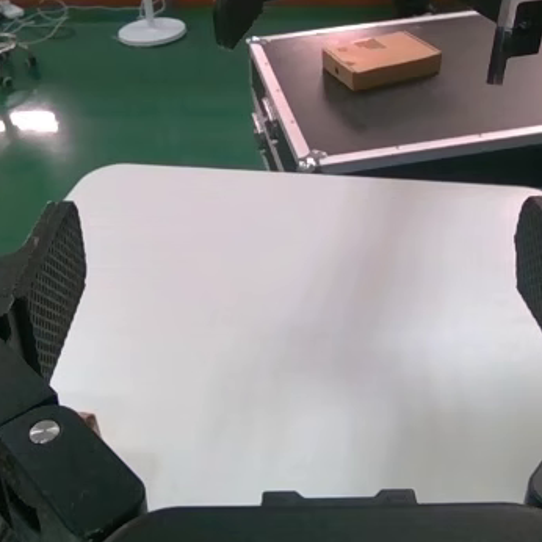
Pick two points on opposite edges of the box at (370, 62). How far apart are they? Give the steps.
Real size ≈ 28.8 cm
Endpoints: (326, 73), (436, 48)
Size in pixels = sqrt((436 - 326)^2 + (73 - 48)^2) = 113 px
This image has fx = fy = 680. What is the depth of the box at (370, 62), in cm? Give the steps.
Distance from the camera = focal length * real size / size in pixels = 680 * 28.8 / 113 = 173.3 cm
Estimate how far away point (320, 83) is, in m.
1.67
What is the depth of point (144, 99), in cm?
303.0
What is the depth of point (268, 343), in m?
0.62
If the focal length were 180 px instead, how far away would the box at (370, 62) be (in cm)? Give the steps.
Distance from the camera = focal length * real size / size in pixels = 180 * 28.8 / 113 = 45.9 cm
